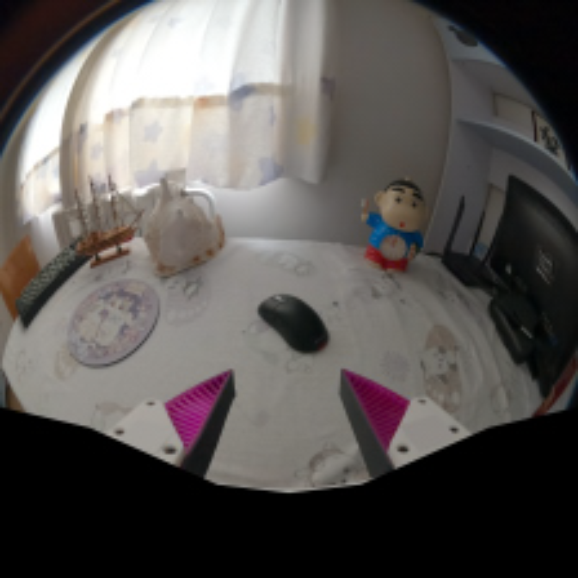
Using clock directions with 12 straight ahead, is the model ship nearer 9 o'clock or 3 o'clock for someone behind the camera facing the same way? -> 9 o'clock
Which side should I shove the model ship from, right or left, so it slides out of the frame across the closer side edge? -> right
